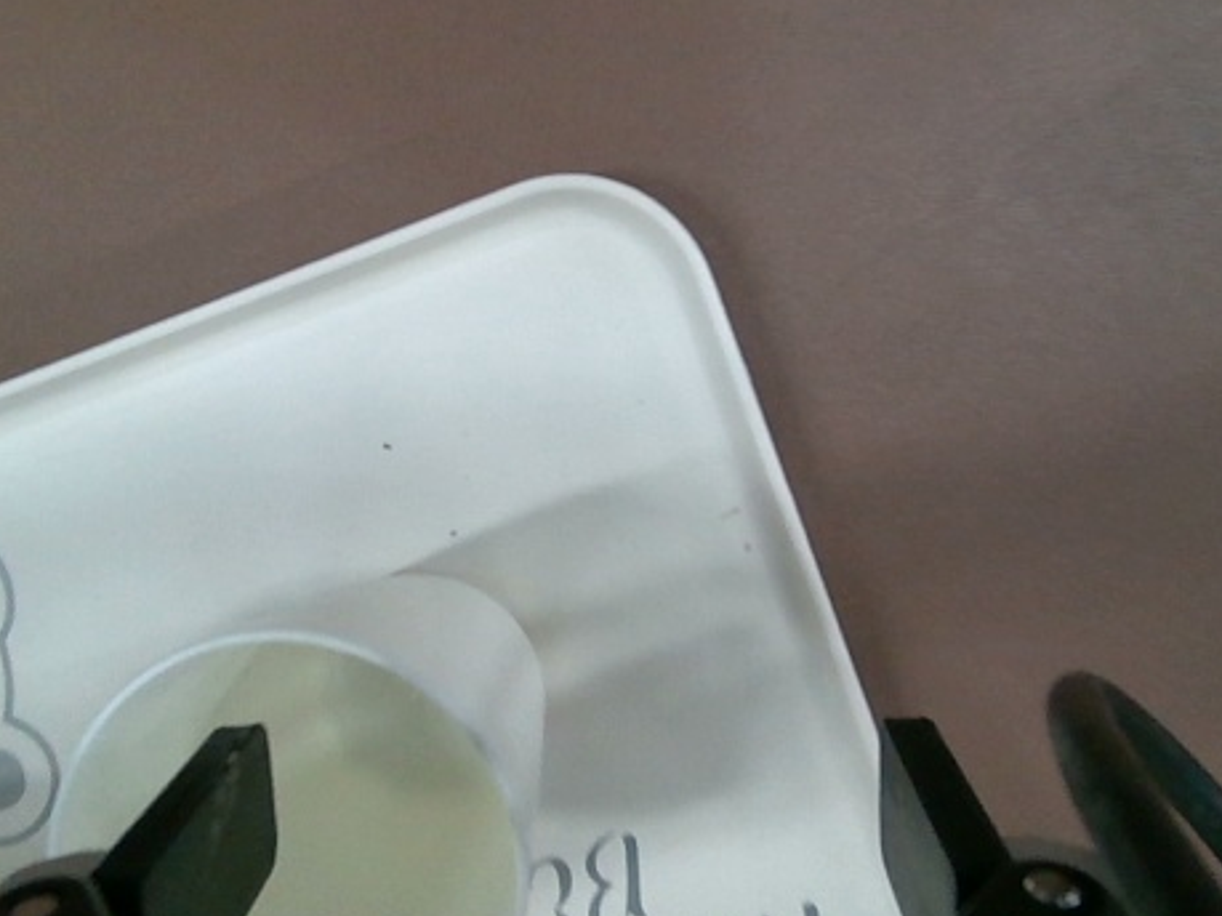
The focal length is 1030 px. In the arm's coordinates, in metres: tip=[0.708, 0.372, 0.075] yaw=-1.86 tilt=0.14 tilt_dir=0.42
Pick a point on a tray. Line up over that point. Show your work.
Tray: pixel (496, 398)
Going straight down, the gripper lands at: (621, 617)
Gap right in the picture ≈ -0.027 m
Gap up in the picture ≈ 0.050 m
Picture right, in the arm's axes = (cos(yaw), sin(yaw)) = (cos(-1.86), sin(-1.86)) = (-0.285, -0.958)
Picture up, in the arm's axes = (-sin(yaw), cos(yaw)) = (0.958, -0.285)
Move = gap right × picture right + gap up × picture up = -0.027 × (-0.285, -0.958) + 0.050 × (0.958, -0.285) = (0.056, 0.012) m
Goal = tip + move = (0.708, 0.372) + (0.056, 0.012) = (0.764, 0.384) m
Length of the move = √(0.056² + 0.012²) = 0.057 m
Lined up to begin with (within 0.02 m)? 0.057 ≥ 0.02, so no
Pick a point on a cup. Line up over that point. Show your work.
Cup: pixel (379, 722)
Going straight down, the gripper lands at: (621, 617)
Gap right in the picture ≈ -0.056 m
Gap up in the picture ≈ -0.024 m
Picture right, in the arm's axes = (cos(yaw), sin(yaw)) = (cos(-1.86), sin(-1.86)) = (-0.285, -0.958)
Picture up, in the arm's axes = (-sin(yaw), cos(yaw)) = (0.958, -0.285)
Move = gap right × picture right + gap up × picture up = -0.056 × (-0.285, -0.958) + (-0.024) × (0.958, -0.285) = (-0.007, 0.060) m
Goal = tip + move = (0.708, 0.372) + (-0.007, 0.060) = (0.701, 0.432) m
Length of the move = √((-0.007)² + 0.060²) = 0.060 m
Lined up to begin with (within 0.02 m)? 0.060 ≥ 0.02, so no
